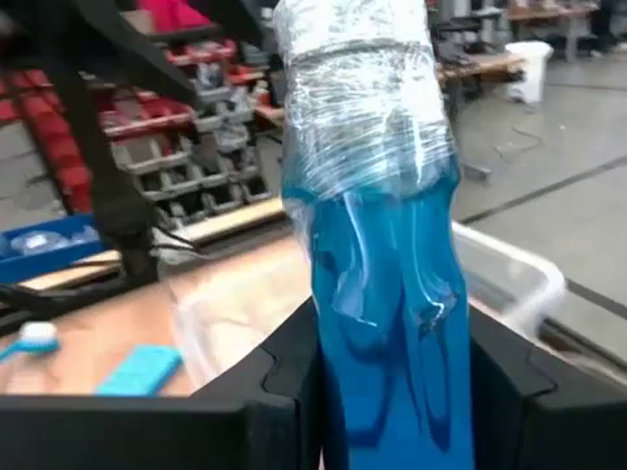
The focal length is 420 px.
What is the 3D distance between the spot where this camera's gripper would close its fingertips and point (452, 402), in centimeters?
3.4

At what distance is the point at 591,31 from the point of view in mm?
5243

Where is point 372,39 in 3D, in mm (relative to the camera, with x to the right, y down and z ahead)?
(12, -41, 87)

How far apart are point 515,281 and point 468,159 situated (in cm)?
321.8

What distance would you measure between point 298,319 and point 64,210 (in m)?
2.924

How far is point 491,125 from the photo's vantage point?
394.6 centimetres

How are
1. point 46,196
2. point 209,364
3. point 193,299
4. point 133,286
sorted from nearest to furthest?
point 209,364
point 193,299
point 133,286
point 46,196

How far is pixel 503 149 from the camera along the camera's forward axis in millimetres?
3378

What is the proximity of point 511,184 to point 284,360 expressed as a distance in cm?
306.7

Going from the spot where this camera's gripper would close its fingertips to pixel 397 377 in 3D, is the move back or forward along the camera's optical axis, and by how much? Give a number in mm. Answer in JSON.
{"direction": "back", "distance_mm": 30}

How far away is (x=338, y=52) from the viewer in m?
0.088

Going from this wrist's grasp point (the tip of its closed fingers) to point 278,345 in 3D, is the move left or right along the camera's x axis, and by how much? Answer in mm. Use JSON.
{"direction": "left", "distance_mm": 23}

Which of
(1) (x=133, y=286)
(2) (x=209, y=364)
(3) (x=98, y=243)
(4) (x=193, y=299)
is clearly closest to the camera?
(2) (x=209, y=364)

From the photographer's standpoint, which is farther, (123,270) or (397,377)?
(123,270)

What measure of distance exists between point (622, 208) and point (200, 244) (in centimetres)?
251.2

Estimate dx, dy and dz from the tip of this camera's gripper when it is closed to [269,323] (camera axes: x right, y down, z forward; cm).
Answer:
(-5.8, 6.5, 29.6)

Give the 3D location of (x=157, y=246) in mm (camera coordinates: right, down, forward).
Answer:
(-251, 18, 696)

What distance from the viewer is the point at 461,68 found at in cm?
261.9

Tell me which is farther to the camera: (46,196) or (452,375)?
(46,196)

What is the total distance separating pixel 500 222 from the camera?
2.403m

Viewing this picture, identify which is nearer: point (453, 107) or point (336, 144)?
point (336, 144)

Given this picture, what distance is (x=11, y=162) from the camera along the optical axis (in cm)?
238.9

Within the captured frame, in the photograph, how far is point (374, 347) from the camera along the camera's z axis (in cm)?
7.9

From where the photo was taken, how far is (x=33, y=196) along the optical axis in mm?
2489

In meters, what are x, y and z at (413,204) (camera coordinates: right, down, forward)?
(0.020, -0.006, 0.082)

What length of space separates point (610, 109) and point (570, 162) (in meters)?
1.479

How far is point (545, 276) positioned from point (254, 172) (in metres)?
2.191
